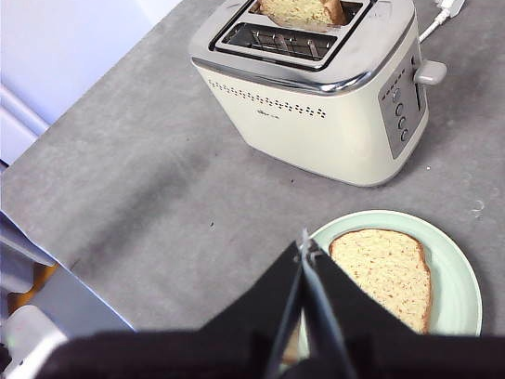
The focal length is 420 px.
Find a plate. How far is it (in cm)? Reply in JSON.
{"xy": [457, 307], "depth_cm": 40.4}
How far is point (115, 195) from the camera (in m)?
0.660
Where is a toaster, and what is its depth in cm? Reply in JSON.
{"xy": [329, 99], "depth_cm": 39.4}
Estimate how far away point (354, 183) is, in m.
0.509
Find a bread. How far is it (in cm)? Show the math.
Position in the image: (384, 260)
Endpoints: (349, 232), (431, 298)
Span in pixels = √((431 - 349)² + (298 - 232)²) = 105 px
Physical span ≈ 10.8 cm
Depth = focal length · physical span / span in pixels = 420 · 10.8 / 105 = 43.2 cm
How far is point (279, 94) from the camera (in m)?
0.427
